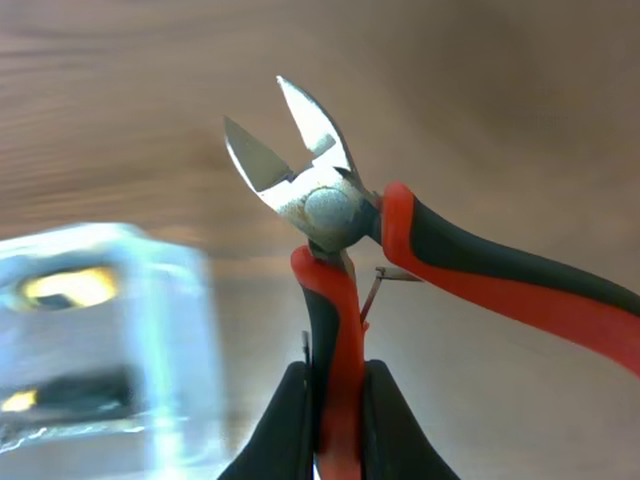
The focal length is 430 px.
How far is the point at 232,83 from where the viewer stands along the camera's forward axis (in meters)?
0.332

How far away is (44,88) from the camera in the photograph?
1.192 ft

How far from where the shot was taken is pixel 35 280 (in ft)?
1.157

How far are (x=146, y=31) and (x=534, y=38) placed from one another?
294 millimetres

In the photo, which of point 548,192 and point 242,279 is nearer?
point 548,192

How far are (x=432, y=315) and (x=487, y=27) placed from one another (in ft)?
0.672

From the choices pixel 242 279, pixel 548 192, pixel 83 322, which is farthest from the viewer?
pixel 83 322

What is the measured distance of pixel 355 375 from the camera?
85 mm

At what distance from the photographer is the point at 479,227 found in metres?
0.291

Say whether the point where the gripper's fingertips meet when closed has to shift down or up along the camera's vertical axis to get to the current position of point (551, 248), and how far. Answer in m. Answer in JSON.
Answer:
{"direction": "up", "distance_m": 0.029}

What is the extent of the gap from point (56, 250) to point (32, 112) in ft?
0.389

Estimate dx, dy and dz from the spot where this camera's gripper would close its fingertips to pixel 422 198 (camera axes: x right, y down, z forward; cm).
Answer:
(6.9, -6.4, 20.4)

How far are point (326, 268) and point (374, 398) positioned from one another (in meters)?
0.025

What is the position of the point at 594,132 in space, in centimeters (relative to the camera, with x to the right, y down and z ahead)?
(18.3, -7.1, 28.1)

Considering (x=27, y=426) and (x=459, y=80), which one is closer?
(x=459, y=80)

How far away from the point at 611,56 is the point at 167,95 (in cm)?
32.1

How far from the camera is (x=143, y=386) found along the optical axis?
12.98 inches

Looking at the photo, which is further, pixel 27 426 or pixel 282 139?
pixel 27 426

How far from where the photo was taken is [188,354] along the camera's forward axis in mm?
325

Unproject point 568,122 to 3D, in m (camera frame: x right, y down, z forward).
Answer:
(0.167, -0.079, 0.284)

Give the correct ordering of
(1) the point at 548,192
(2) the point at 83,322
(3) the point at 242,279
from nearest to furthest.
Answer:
1. (1) the point at 548,192
2. (3) the point at 242,279
3. (2) the point at 83,322

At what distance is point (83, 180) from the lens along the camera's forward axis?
352 millimetres

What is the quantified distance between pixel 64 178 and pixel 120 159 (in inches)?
2.04

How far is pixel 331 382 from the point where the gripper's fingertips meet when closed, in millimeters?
12

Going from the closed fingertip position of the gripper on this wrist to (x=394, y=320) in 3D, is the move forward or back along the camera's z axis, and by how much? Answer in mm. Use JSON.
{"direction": "forward", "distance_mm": 203}

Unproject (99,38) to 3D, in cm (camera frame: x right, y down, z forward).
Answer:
(-18.0, -16.5, 35.5)

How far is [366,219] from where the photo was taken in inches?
3.24
